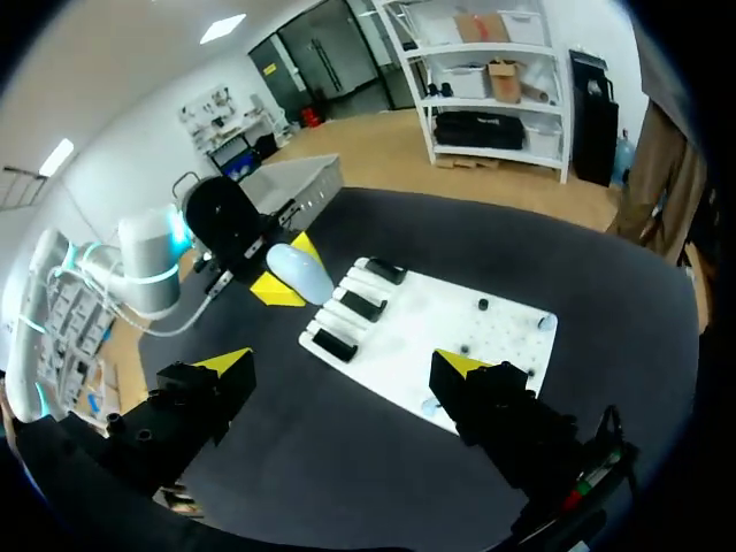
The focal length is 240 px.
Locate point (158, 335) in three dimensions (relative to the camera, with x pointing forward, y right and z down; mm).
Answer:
(456, -494, 169)

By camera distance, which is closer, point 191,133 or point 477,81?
point 477,81

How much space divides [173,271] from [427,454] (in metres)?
0.383

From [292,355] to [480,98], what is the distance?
1.808 meters

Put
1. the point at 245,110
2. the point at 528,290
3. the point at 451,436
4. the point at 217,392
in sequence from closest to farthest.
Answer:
the point at 217,392, the point at 451,436, the point at 528,290, the point at 245,110

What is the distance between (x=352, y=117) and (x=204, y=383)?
14.781ft

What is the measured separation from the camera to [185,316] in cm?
46.2

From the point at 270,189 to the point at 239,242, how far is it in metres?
0.542

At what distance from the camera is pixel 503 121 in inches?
52.61

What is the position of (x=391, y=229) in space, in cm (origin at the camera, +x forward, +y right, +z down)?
(40.5, 6.6, -6.6)

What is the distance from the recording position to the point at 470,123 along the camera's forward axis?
1.457 m

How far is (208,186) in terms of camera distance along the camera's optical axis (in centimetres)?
19.5

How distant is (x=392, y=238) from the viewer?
0.390 m

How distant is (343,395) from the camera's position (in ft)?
0.839

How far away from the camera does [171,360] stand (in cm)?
39.1

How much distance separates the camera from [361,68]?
2.799 m

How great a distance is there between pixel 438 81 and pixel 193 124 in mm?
3790

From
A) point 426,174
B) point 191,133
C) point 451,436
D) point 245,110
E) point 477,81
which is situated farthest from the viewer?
point 245,110

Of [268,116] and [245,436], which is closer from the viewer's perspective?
[245,436]

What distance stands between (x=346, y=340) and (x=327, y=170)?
37.0 centimetres

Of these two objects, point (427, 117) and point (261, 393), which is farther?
point (427, 117)

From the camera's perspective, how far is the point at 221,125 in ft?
10.841

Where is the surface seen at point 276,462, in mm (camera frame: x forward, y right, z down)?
(216, -93, 237)
